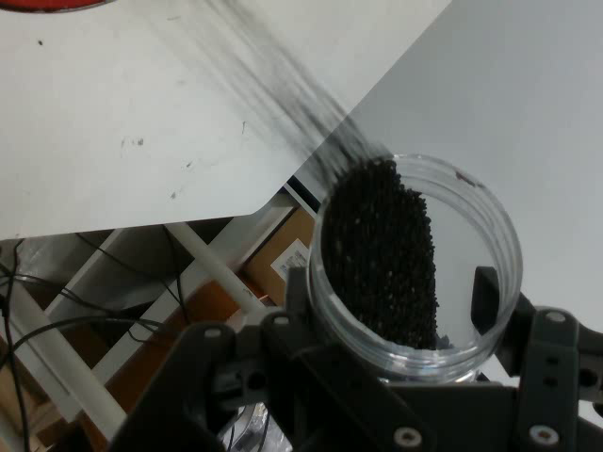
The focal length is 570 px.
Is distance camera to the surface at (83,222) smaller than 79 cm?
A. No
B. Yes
B
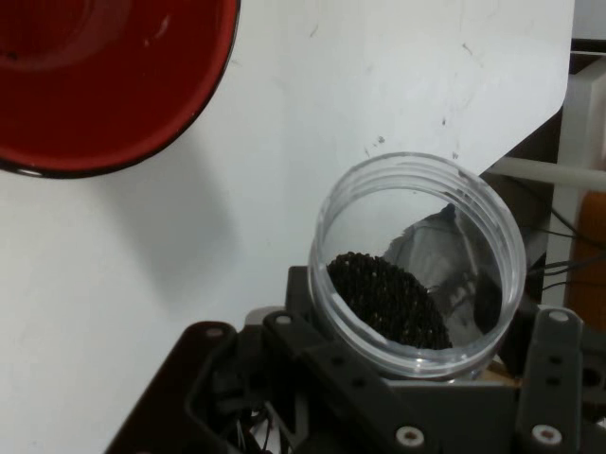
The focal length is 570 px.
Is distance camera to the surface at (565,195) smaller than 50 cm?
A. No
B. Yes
A
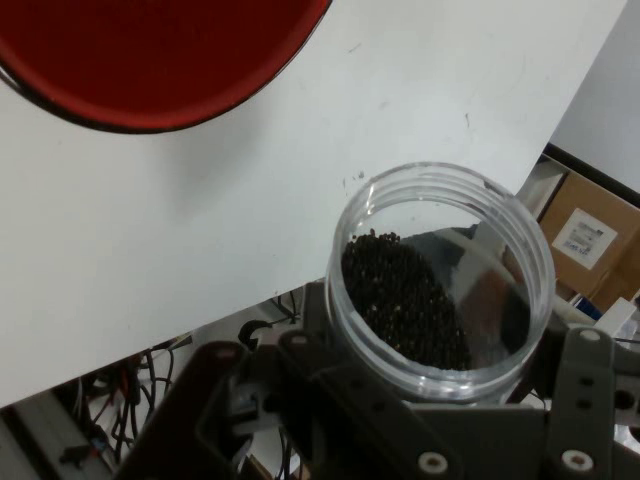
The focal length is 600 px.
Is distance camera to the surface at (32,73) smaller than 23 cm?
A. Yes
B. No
A
